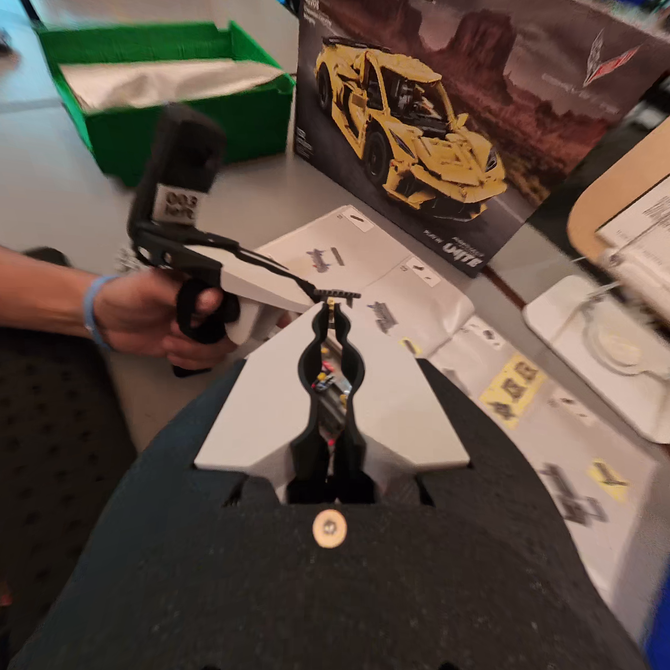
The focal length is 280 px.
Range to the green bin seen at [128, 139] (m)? 0.353 m
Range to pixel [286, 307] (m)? 0.169 m
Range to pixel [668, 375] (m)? 0.381 m
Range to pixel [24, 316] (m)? 0.247 m
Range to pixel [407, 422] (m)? 0.073 m
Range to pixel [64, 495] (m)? 0.225 m
